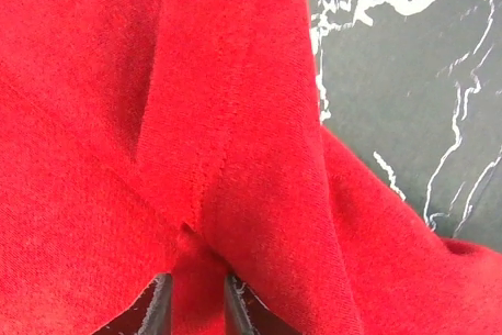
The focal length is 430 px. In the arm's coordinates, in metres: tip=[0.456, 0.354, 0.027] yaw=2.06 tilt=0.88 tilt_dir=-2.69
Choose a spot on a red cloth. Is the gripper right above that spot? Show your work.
Red cloth: at (71, 131)
Where the gripper would land: (196, 285)
Offset right in the picture ~ -0.044 m
Offset up in the picture ~ 0.054 m
Picture right, in the arm's axes = (cos(yaw), sin(yaw)) = (cos(2.06), sin(2.06)) = (-0.470, 0.883)
Picture up, in the arm's axes = (-sin(yaw), cos(yaw)) = (-0.883, -0.470)
Move = offset right * picture right + offset up * picture up = -0.044 * (-0.470, 0.883) + 0.054 * (-0.883, -0.470) = (-0.027, -0.064) m
New position = tip + move = (0.456, 0.354) + (-0.027, -0.064) = (0.429, 0.290) m
Length of the move = sqrt((-0.027)**2 + (-0.064)**2) = 0.069 m
Lined up (within 0.02 m)? 0.069 >= 0.02, so no
